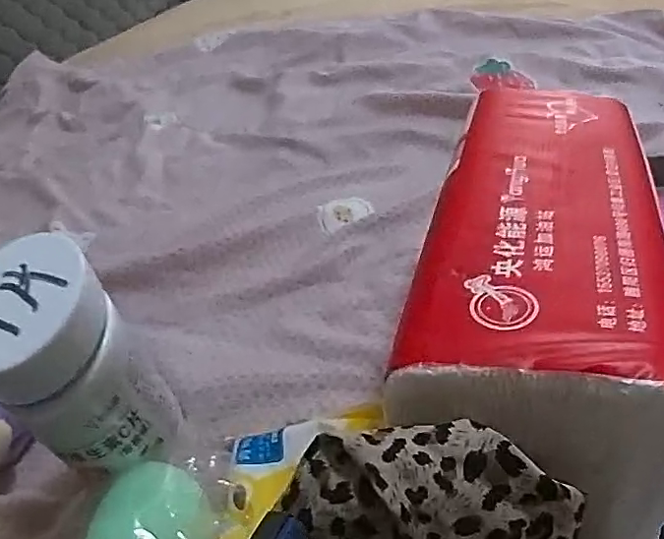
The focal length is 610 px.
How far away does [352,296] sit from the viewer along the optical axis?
0.943 feet

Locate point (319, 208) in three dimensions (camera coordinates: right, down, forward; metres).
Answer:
(-0.008, -0.036, 0.354)

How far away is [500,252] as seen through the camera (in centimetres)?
15.3

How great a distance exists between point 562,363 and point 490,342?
0.02 m

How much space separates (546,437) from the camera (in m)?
0.12

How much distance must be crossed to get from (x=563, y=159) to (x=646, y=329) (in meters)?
0.09

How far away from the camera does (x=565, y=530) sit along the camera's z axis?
0.364 feet

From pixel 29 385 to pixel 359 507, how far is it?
0.319ft

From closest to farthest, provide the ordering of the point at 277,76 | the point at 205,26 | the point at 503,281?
the point at 503,281, the point at 277,76, the point at 205,26

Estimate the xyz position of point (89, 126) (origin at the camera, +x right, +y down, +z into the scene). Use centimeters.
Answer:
(-24.6, -14.5, 55.9)

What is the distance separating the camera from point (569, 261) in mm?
145

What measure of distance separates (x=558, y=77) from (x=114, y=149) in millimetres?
382

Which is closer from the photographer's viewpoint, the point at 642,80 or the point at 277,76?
the point at 642,80

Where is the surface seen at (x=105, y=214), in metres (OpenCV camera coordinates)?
(-0.161, -0.042, 0.407)

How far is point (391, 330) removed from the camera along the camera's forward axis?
26.2 cm

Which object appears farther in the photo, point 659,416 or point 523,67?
point 523,67

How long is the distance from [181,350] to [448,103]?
27.7 centimetres

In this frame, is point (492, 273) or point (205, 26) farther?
point (205, 26)

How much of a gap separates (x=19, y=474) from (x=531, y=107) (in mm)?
265

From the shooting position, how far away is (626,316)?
0.413 feet

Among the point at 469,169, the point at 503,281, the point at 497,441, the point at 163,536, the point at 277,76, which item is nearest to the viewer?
the point at 497,441

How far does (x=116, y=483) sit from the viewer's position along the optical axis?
0.608ft

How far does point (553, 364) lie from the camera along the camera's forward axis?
0.12m
